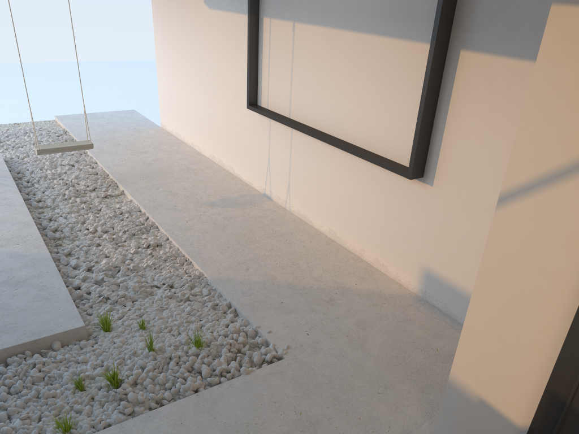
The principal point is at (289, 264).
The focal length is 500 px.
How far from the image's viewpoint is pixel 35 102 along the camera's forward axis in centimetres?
1022

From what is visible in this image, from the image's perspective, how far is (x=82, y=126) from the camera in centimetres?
631

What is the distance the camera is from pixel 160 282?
323cm

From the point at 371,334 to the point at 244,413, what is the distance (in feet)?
3.03

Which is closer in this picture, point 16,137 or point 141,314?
point 141,314

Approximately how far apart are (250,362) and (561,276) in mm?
1587

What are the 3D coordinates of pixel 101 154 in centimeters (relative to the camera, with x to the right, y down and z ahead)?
(-202, -118, 537)

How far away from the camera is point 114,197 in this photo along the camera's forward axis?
4.51 metres

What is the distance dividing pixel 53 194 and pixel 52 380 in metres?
2.51

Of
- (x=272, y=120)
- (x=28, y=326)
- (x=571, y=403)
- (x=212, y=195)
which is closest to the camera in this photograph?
(x=571, y=403)

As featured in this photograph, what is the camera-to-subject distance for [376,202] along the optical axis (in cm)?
335

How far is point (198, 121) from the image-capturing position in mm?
5441

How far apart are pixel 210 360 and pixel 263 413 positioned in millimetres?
443

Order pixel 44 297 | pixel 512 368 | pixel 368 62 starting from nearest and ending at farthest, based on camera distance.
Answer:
1. pixel 512 368
2. pixel 44 297
3. pixel 368 62

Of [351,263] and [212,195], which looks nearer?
[351,263]

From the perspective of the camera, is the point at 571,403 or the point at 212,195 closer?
the point at 571,403

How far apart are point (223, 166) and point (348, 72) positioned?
2.21 meters

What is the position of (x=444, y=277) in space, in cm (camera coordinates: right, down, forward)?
(93, 8, 300)

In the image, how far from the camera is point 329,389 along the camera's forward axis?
244 centimetres

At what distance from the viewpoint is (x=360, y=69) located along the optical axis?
3156 millimetres

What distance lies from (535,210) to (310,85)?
96.6 inches

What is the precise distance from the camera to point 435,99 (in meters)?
2.73

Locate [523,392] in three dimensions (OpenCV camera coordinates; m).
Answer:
(0.81, 0.45, 1.73)
